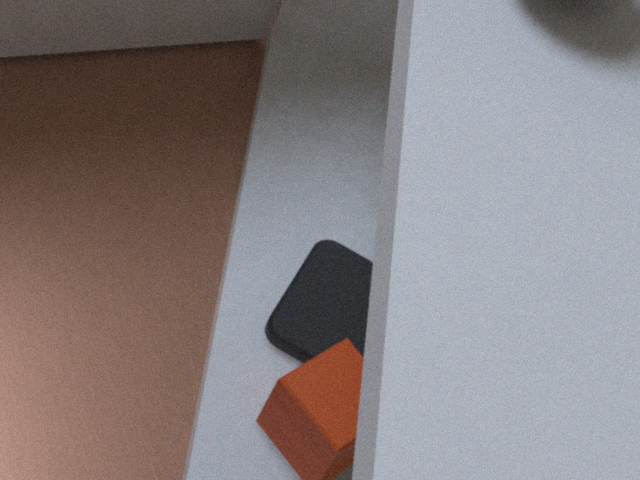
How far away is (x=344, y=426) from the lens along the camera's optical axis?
1.630 feet

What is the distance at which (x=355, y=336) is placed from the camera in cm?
56.4

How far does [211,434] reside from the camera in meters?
0.522

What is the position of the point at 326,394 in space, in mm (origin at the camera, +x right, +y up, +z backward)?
(3, -64, -503)

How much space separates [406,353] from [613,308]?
5.2cm

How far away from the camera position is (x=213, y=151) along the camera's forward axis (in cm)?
63.5

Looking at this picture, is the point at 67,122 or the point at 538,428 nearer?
the point at 538,428

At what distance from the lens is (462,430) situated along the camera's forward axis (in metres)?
0.232

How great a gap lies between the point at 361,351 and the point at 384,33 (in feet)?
0.653

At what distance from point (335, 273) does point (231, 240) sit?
2.09 inches

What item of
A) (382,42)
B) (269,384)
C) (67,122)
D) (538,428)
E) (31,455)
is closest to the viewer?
(538,428)

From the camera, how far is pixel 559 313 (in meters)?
0.257

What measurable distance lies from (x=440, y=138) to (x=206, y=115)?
0.384 metres

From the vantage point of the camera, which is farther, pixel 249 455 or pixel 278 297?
pixel 278 297

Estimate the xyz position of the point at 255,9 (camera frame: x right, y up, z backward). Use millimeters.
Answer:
(-35, 126, -668)

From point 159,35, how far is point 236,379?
213mm

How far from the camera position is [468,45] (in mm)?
299

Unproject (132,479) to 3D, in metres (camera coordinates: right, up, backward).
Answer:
(-0.079, -0.101, -0.515)

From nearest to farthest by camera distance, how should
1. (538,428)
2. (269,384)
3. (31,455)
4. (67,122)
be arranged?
1. (538,428)
2. (31,455)
3. (269,384)
4. (67,122)

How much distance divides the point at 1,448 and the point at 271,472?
11.3 cm

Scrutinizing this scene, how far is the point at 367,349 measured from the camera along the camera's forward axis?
25.2cm

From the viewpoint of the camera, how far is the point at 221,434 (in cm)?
52.3
